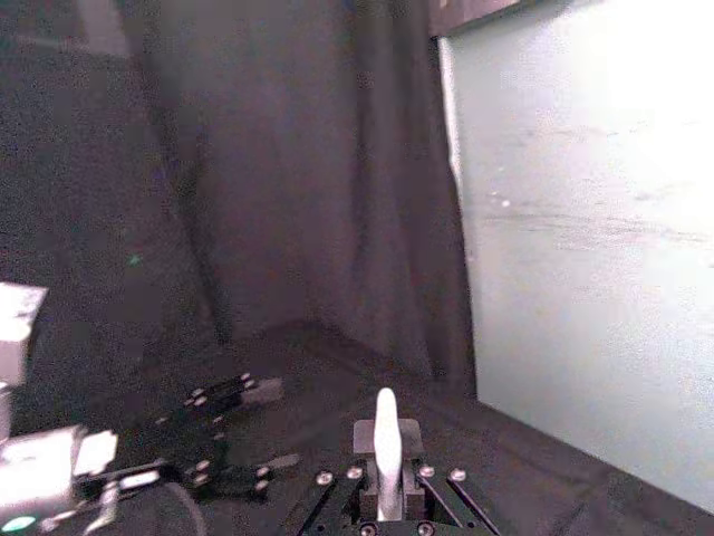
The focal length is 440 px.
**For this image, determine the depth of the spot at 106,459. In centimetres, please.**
30.5cm

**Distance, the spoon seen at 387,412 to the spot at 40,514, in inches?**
11.0in

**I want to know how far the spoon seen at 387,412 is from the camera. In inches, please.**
5.7in

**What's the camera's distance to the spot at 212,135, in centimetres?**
68.3cm

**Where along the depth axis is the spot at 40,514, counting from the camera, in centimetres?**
28.3cm

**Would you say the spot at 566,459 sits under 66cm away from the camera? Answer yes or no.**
yes

